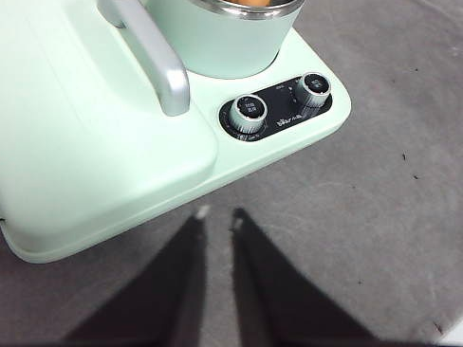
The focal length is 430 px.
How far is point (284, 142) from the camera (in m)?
0.41
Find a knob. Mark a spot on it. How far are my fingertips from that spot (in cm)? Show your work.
Where the fingertips would meet: at (223, 223), depth ~ 12.3 cm
Knob: at (249, 109), depth ~ 40.3 cm
Forward = object depth - fingertip depth = 40.3 - 12.3 = 28.0 cm
Right of the fingertips ~ 2.7 cm
Down from the fingertips ~ -3.9 cm
Total distance = sqrt(forward**2 + right**2 + down**2) = sqrt(28.0**2 + 2.7**2 + (-3.9)**2) = 28.4 cm
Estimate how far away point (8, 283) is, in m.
0.34
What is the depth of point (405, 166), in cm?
49.9
